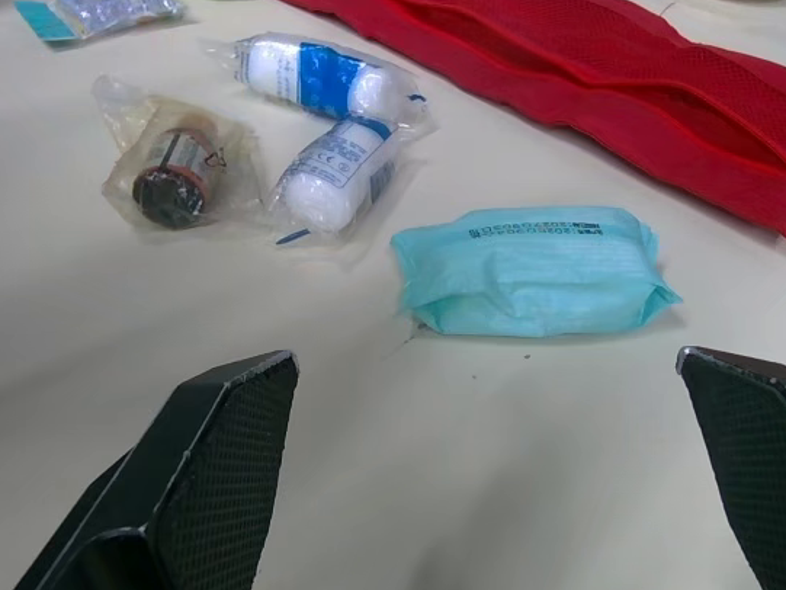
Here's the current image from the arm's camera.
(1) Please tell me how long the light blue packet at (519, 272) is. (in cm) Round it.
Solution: 10 centimetres
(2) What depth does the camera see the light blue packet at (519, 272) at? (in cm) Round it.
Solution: 21 centimetres
